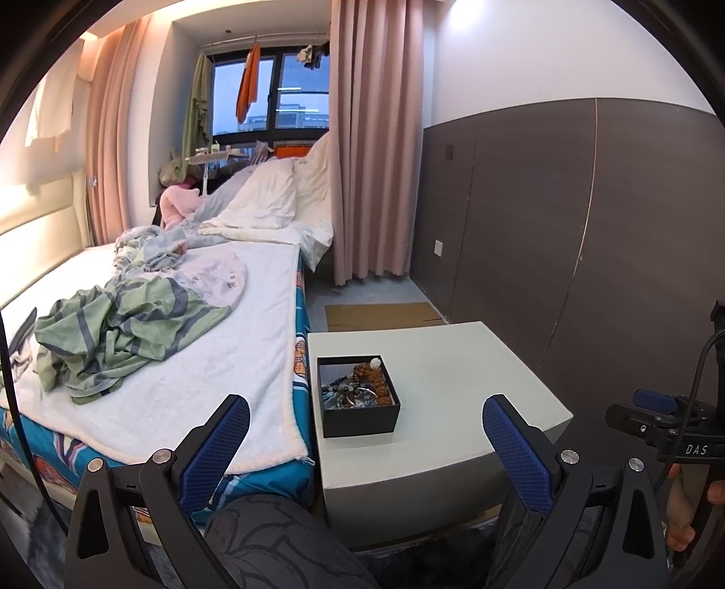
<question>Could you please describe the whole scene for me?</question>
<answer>A bed with a white cover and a rumpled green blanket stands on the left, with pink curtains and a window behind it. Beside it is a low white surface holding a small box of trinkets, next to a dark panelled wall. Two gripper fingers with blue pads reach in from the bottom of the view.</answer>
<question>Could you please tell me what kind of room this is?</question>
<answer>A bedroom.</answer>
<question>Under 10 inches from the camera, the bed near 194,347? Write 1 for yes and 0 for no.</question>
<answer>0</answer>
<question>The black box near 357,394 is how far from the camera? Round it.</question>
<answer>About 17 inches from the camera.</answer>
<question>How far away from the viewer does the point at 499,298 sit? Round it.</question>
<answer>Maybe 45 inches.</answer>
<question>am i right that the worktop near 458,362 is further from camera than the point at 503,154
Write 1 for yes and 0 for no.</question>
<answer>0</answer>
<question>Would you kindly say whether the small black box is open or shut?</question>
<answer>The black box is open, with its contents showing.</answer>
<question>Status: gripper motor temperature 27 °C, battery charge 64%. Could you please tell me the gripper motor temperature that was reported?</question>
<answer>27 °C.</answer>
